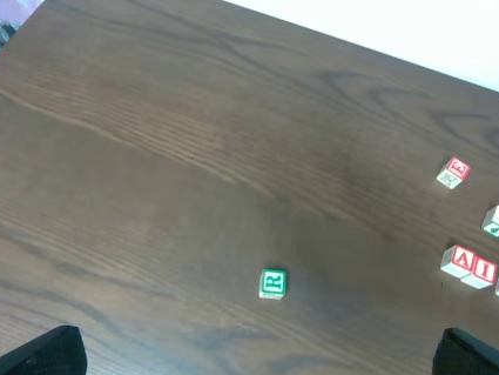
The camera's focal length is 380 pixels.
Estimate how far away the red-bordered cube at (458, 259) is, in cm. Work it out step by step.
True span ≈ 3.8 cm
Endpoints: (453, 274), (463, 248)
Span in the image = √((463 - 453)² + (274 - 248)²) = 28 px
Depth = focal length · true span / span in the image = 380 · 3.8 / 28 = 51.6 cm
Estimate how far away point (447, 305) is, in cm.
51.0
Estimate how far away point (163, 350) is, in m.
0.461
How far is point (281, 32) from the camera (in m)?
0.686
